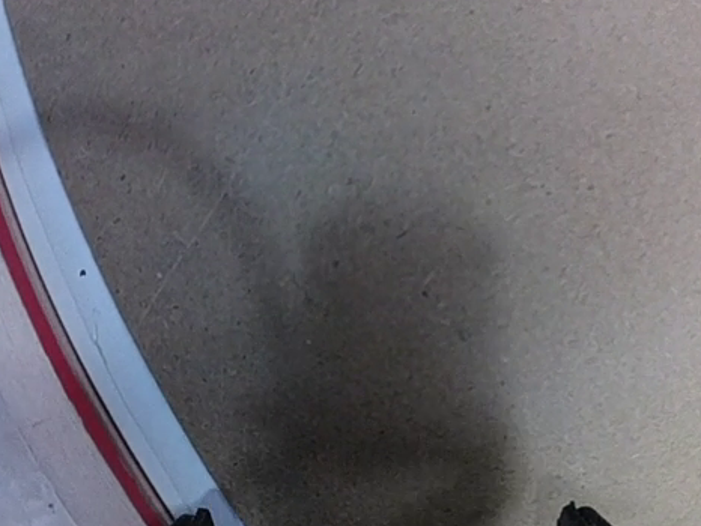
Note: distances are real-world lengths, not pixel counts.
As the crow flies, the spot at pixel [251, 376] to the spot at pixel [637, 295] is 8.6 cm.
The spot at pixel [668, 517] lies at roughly 11.2 cm from the camera.
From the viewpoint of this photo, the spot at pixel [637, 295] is 10.8 cm away.
